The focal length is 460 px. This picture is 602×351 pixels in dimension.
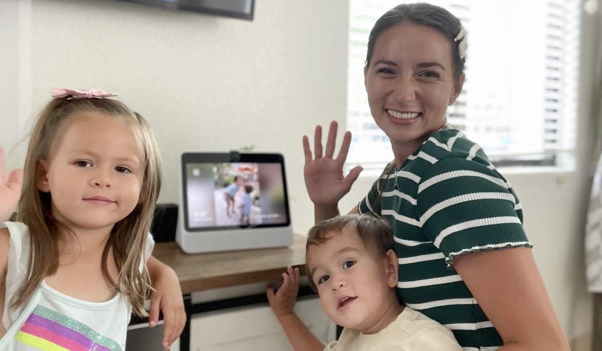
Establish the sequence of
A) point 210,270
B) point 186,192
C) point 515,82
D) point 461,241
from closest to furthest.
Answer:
point 461,241, point 210,270, point 186,192, point 515,82

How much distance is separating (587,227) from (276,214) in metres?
2.08

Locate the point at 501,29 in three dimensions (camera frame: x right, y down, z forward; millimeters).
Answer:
(1061, -772, 2455)

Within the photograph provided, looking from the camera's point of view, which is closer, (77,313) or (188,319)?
(77,313)

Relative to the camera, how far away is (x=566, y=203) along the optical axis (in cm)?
270

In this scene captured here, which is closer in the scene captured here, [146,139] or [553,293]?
[146,139]

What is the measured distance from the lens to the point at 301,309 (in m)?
1.17

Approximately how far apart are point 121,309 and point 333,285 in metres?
0.42

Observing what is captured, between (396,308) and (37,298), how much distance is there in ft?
2.17

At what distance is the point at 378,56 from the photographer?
98 cm

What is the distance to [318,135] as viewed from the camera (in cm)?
123

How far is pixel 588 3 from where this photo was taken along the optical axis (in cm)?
264

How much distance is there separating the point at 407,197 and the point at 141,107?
947mm

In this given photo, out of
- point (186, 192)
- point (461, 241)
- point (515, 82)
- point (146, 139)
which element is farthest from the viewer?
point (515, 82)

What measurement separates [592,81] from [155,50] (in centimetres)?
253

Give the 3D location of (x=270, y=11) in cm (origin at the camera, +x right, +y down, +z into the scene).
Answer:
(-11, -59, 168)

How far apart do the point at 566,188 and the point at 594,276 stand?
0.50 meters

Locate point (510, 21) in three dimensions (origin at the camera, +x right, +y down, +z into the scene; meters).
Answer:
(1.12, -0.82, 2.48)

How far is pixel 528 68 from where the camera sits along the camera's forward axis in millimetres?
2580

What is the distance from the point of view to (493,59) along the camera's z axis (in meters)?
2.46

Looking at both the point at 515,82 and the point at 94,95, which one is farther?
the point at 515,82

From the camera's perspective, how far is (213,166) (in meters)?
1.39

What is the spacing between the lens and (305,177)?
125cm
